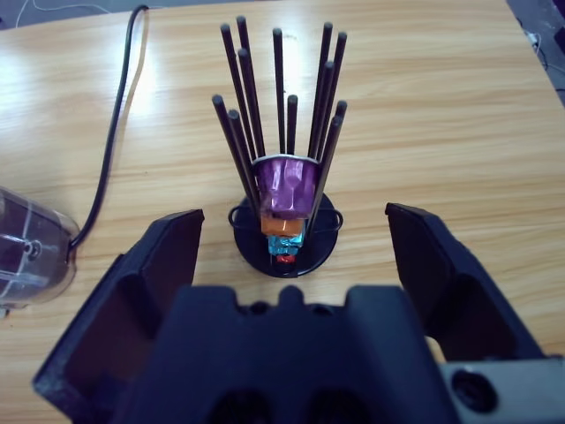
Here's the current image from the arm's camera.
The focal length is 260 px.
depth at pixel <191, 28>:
37.0 centimetres
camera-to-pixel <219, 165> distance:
30.5 centimetres
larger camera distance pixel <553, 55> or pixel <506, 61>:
pixel <553, 55>
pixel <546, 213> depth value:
29.8 centimetres
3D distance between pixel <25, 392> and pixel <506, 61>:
69.5 centimetres
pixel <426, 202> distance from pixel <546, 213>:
14.3 centimetres
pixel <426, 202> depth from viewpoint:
29.9 centimetres
